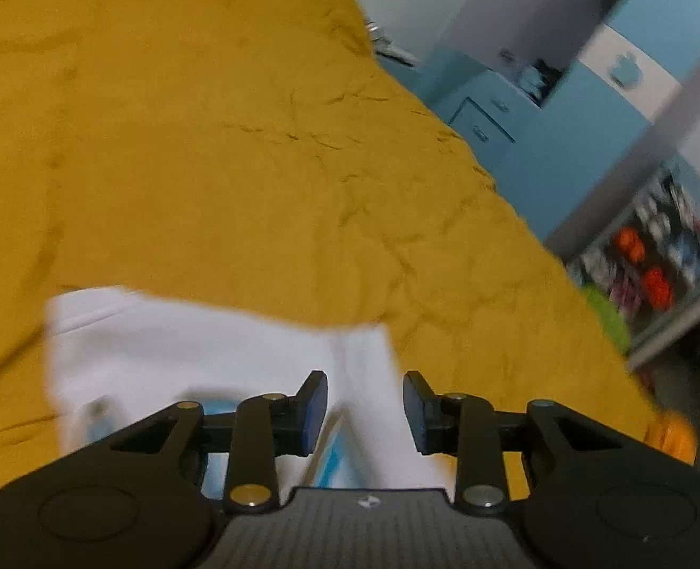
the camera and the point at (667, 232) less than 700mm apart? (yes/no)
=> no
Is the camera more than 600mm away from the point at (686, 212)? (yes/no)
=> yes
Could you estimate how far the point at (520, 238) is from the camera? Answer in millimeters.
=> 651mm
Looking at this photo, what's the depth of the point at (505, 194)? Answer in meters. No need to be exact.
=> 1.70m
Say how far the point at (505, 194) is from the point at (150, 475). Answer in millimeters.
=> 1854mm
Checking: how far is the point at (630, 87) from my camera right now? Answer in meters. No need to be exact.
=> 1.13m
